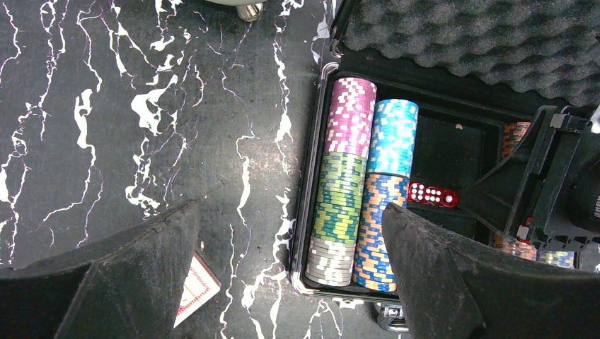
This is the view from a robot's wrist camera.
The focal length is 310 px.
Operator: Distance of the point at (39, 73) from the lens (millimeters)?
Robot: Roughly 259 millimeters.
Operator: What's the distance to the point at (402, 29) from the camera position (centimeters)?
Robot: Roughly 24.9 centimeters.
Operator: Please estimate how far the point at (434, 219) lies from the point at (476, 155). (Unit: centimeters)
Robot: Roughly 8.6 centimeters.
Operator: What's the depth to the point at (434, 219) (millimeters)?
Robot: Roughly 313 millimeters.
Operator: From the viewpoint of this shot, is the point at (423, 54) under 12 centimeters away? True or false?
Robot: False.
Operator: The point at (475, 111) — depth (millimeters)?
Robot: Roughly 298 millimeters.
